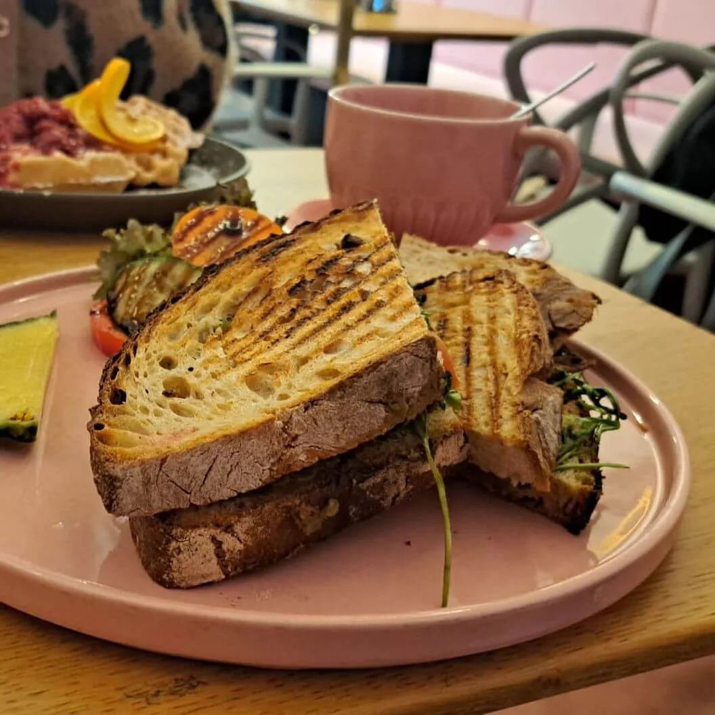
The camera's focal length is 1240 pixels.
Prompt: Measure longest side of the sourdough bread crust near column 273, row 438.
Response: 4.5 inches

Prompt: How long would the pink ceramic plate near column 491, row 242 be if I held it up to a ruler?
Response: 5.7 inches

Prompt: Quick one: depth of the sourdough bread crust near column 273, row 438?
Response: 15.4 inches

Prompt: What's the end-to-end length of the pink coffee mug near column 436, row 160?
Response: 5.0 inches

